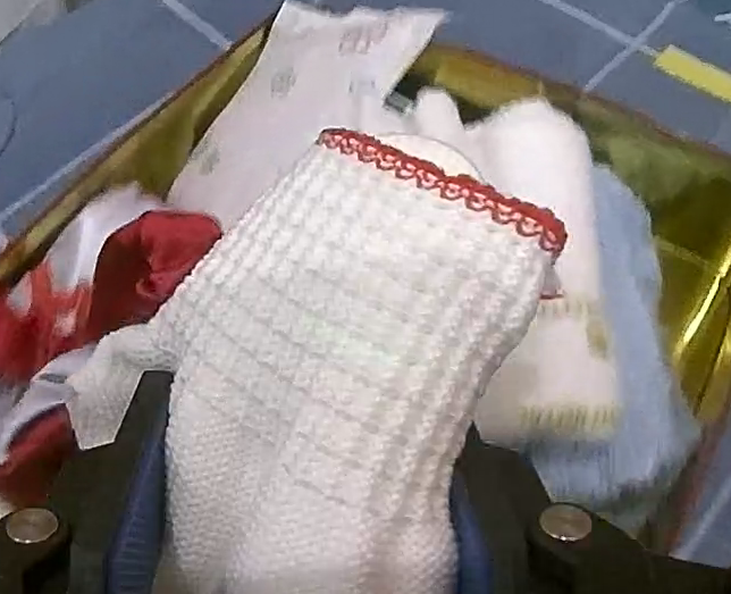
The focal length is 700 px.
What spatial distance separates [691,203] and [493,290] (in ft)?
0.538

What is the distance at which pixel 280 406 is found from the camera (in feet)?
0.327

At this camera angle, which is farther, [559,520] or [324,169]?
[324,169]

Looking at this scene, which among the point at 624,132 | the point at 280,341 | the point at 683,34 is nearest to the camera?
the point at 280,341

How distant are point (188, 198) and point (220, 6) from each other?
0.553ft

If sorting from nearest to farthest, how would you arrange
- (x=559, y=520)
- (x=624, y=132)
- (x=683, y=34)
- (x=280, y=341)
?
(x=559, y=520) → (x=280, y=341) → (x=624, y=132) → (x=683, y=34)

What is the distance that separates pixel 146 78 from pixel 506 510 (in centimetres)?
30.0

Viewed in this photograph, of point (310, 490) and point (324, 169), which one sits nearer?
point (310, 490)

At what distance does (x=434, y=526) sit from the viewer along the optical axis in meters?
0.091

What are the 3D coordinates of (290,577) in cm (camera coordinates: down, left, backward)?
(3.8, 0.9, -8.8)

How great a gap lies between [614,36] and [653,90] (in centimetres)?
4.2

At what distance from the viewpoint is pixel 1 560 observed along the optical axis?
0.226ft

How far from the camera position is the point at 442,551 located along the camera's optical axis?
0.293 ft

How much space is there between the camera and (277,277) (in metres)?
0.110

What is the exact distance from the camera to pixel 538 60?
332 mm

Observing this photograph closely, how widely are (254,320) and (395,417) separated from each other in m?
0.028

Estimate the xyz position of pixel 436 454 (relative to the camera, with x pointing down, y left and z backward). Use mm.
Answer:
(22, -10, -95)

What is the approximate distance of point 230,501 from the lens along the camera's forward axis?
0.316 ft

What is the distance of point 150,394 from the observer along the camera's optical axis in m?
0.106

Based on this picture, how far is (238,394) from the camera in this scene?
0.337 feet

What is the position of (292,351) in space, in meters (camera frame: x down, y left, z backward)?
(0.008, 0.011, -0.103)

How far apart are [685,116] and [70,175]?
0.294 m

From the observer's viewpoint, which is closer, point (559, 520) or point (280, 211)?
point (559, 520)
